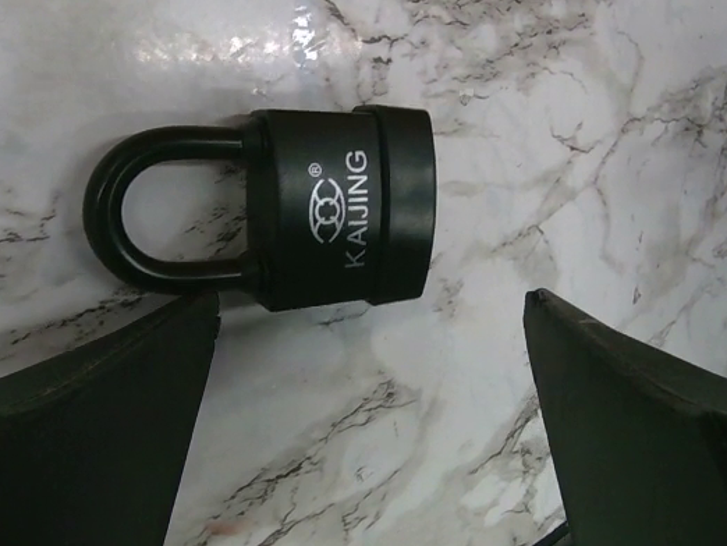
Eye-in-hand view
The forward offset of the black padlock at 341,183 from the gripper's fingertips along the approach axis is 0.020m.
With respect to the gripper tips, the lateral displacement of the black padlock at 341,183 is 0.006m to the left.
